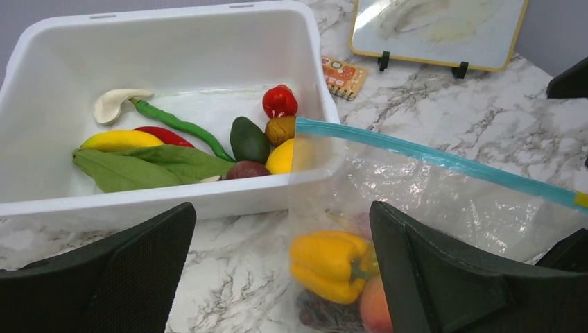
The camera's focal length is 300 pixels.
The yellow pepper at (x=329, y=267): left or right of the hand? Easy: right.
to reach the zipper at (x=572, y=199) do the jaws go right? yes
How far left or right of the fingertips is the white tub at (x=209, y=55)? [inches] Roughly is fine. Looks like 5 in to the left.
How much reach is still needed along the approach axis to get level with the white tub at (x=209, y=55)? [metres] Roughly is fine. Estimated 0.39 m.
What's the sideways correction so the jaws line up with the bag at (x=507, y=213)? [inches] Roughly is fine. 8 in to the right, roughly.
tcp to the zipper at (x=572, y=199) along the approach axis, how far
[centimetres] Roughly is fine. About 6 cm along the axis.
